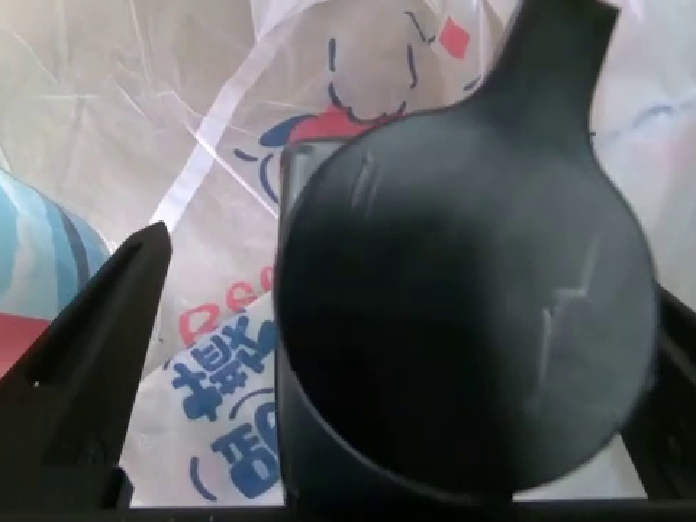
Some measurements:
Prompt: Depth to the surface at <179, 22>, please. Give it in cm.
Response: 17.8

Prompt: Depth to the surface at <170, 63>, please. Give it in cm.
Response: 17.6

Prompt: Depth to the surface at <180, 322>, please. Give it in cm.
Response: 15.9

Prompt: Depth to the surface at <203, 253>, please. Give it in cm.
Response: 16.3

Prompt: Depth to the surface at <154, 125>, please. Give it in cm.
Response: 17.2

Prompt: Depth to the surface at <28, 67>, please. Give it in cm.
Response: 17.0

